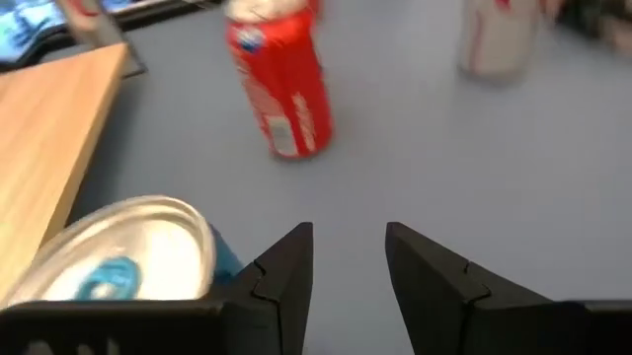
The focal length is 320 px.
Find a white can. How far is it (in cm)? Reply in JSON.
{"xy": [499, 20], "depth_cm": 26.5}
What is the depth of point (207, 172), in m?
0.293
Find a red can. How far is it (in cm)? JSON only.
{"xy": [271, 44], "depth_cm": 20.1}
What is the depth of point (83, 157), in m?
0.275
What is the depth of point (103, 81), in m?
0.359
